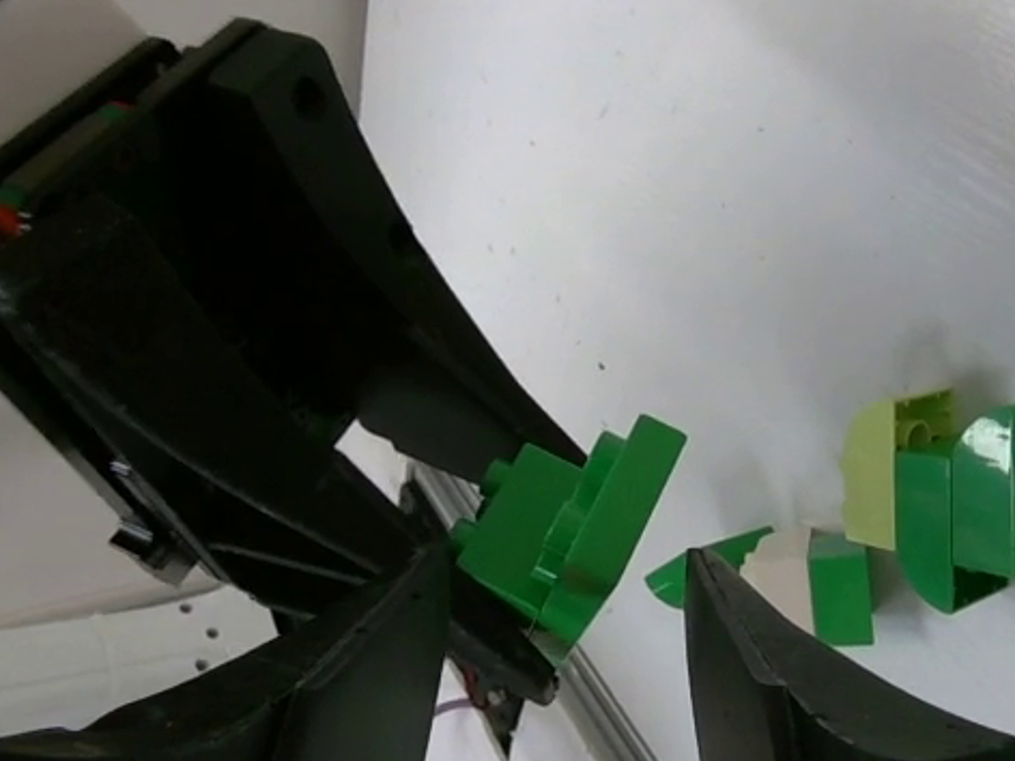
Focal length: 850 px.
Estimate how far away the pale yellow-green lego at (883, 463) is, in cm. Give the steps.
Real size ≈ 5.0 cm
Opposite edges: (847, 535), (918, 395)
Apparent size = √((918 - 847)² + (535 - 395)²) = 157 px
Distance = focal length · real size / apparent size = 850 · 5.0 / 157 = 27.1 cm
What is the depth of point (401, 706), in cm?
11.2
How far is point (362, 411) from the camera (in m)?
0.208
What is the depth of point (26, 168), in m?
0.130
